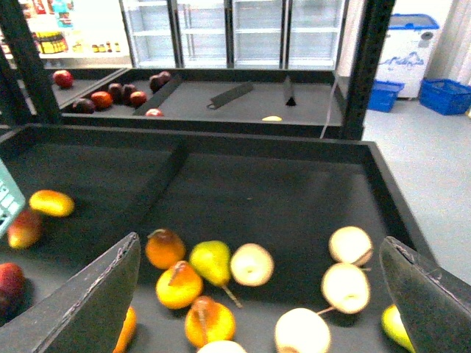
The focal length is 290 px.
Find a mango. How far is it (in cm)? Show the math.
Position in the image: (51, 203)
Opposite edges: (49, 216), (54, 190)
Size in the image = √((54 - 49)² + (216 - 190)²) = 26 px
Real size ≈ 6.6 cm
Distance from the camera = focal length × real size / size in the image = 290 × 6.6 / 26 = 73.6 cm
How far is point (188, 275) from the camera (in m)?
0.511
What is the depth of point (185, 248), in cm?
63.5
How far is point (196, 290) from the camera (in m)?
0.503
